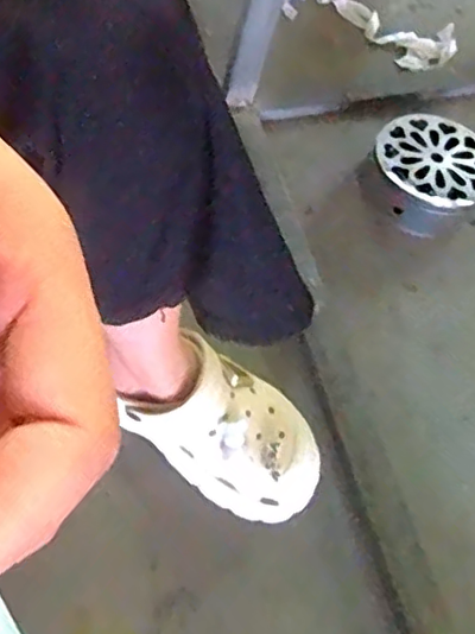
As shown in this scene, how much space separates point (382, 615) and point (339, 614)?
38 mm

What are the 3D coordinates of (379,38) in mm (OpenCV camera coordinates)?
(201, -395, 934)

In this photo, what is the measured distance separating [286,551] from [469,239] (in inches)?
15.99

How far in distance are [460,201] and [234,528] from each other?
1.360 ft

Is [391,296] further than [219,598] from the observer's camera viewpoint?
Yes

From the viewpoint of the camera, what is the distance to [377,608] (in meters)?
0.675

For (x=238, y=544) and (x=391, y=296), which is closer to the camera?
(x=238, y=544)

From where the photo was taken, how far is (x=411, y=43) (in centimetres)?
92.6

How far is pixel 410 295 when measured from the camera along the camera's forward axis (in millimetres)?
788

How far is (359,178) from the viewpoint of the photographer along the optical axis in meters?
0.827

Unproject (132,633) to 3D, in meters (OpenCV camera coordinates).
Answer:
(-0.093, 0.255, 0.626)

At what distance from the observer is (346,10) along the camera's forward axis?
937 mm

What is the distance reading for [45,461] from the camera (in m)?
0.120

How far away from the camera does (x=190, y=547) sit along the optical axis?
66.2 centimetres

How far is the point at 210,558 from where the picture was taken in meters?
0.663

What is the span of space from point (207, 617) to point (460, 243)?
1.570 feet

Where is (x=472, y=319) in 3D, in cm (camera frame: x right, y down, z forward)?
(24.7, -0.6, 78.9)

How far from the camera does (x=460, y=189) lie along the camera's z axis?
77.9cm

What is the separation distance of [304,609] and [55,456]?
590mm

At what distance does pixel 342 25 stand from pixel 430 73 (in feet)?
0.457
